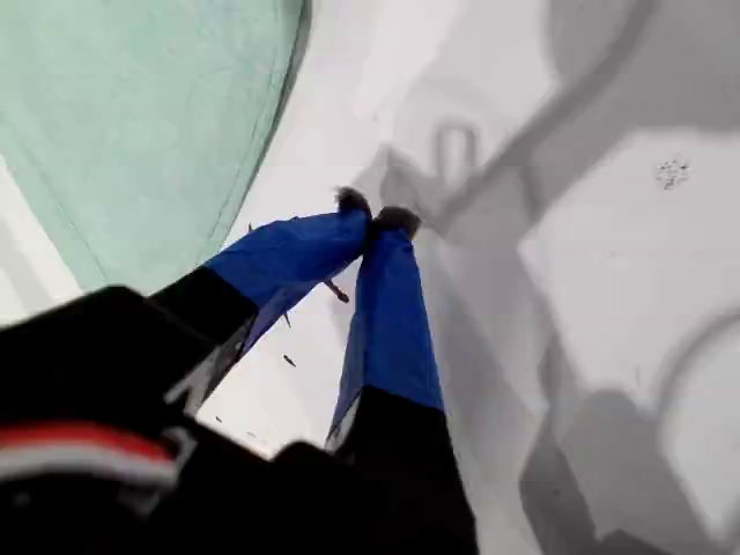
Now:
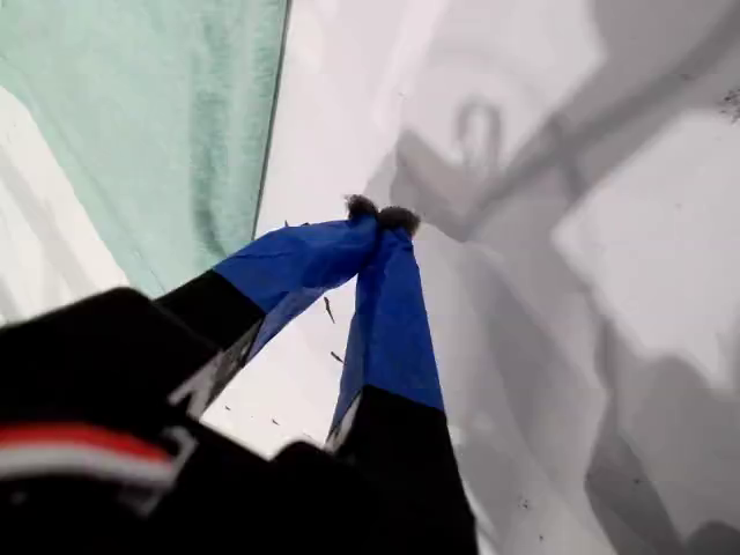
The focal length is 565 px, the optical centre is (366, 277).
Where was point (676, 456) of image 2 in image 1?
[600, 467]
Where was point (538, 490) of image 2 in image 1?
[476, 491]
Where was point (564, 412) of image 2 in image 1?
[507, 422]
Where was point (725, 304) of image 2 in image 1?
[653, 341]
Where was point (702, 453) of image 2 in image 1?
[622, 467]
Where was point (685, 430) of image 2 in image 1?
[609, 446]
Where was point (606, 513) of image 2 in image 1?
[535, 514]
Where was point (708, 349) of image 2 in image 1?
[635, 378]
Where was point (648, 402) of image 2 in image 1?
[580, 419]
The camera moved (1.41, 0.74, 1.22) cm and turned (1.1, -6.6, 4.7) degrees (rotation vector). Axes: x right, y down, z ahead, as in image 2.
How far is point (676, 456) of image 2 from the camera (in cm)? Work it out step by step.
In image 1: (600, 467)
Lens distortion: small
With the camera's turn undone = (600, 467) rotated by (-1.1, 6.6, -4.7) degrees = (699, 467)
Shift in x = 699 - 676 = 23 px
Pixels from centre = 699 - 366 = 333 px
Depth = (focal length * move right - pixels from centre * move ahead) / shift = (565 * 1.41 - 333 * 1.22) / 23 = (796.65 - 406.26) / 23 = 390.39 / 23 = 17.0 cm
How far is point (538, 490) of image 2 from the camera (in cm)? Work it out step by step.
In image 1: (476, 491)
Lens distortion: small
With the camera's turn undone = (476, 491) rotated by (-1.1, 6.6, -4.7) degrees = (565, 498)
Shift in x = 565 - 538 = 27 px
Pixels from centre = 565 - 366 = 199 px
Depth = (focal length * move right - pixels from centre * move ahead) / shift = (565 * 1.41 - 199 * 1.22) / 27 = (796.65 - 242.78) / 27 = 553.87 / 27 = 20.5 cm
